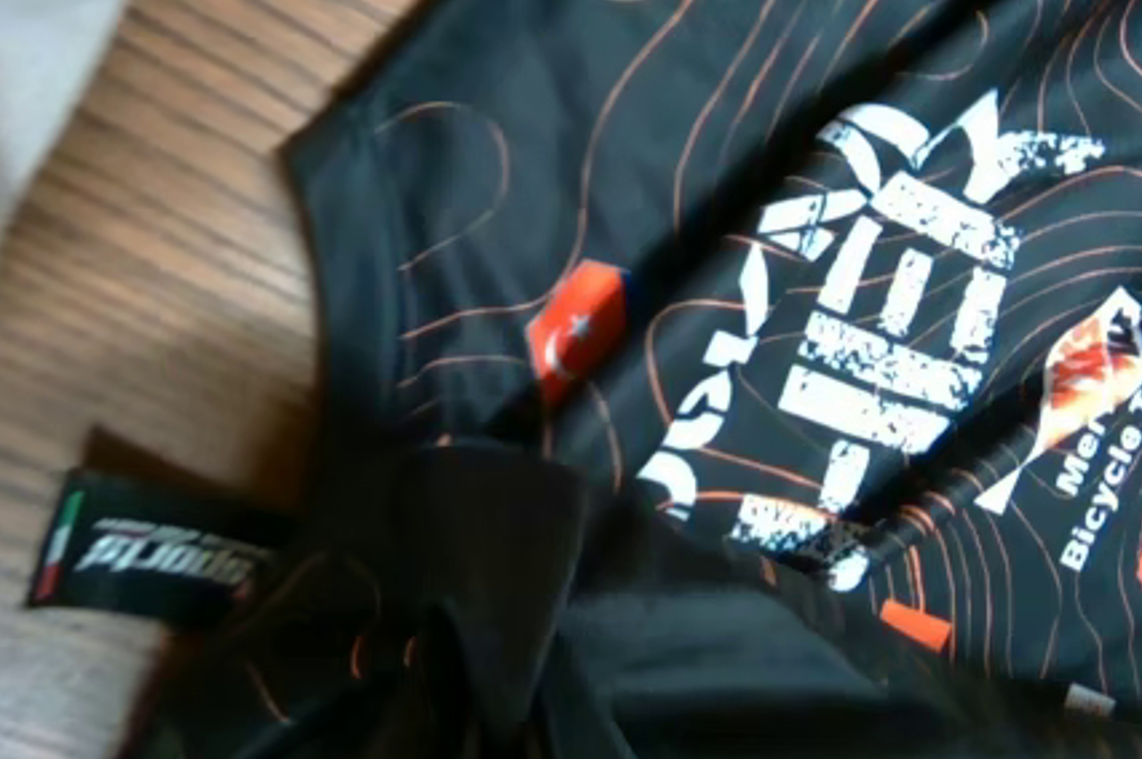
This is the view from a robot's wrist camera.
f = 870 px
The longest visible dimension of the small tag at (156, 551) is 4.0 cm.
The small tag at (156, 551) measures 2.6 cm across.
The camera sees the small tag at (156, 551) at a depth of 17.5 cm.
